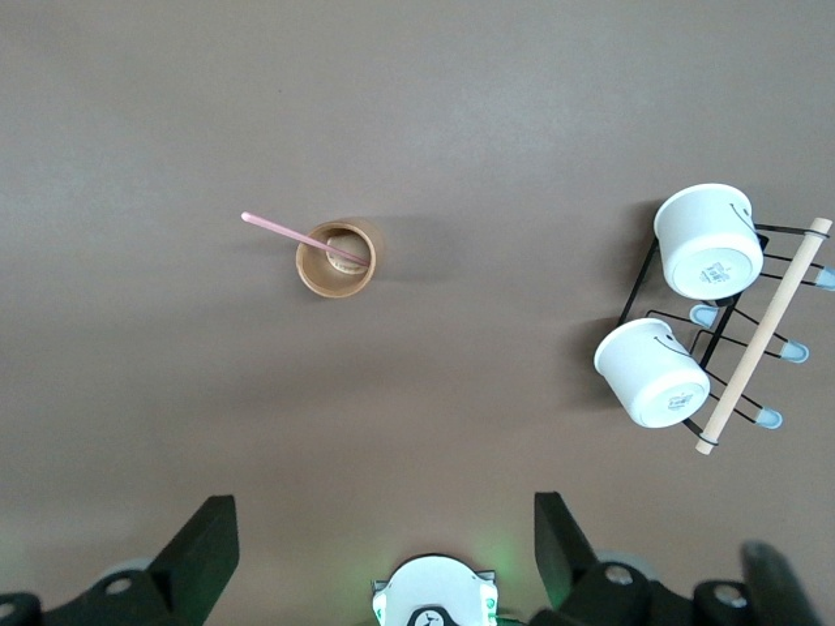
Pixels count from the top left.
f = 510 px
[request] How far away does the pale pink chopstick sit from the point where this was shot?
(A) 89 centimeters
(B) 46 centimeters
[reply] (B)
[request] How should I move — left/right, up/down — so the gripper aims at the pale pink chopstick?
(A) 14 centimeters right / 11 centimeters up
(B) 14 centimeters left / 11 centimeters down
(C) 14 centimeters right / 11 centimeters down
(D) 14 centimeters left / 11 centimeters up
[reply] (D)
